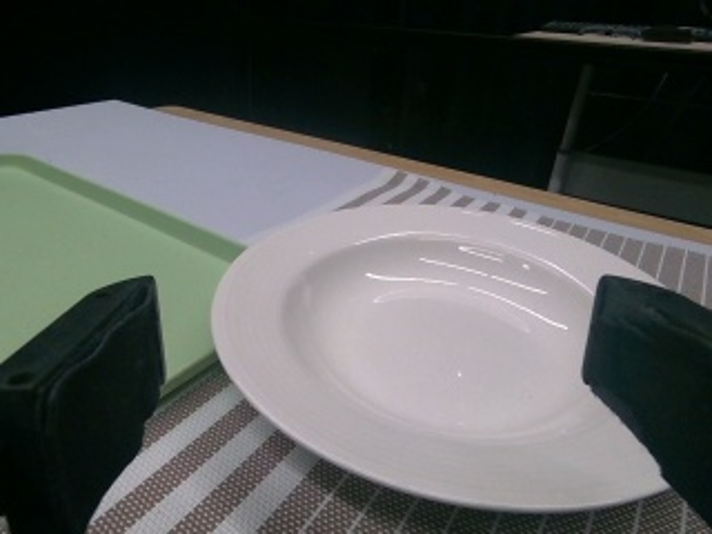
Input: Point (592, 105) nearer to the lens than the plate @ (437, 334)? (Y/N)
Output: N
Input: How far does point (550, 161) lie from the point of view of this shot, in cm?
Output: about 165.4 cm
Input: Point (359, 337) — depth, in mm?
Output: about 239 mm
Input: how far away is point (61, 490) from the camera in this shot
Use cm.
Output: about 5.9 cm
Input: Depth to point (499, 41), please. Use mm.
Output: about 1170 mm
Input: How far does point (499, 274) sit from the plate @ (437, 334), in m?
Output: about 0.059 m
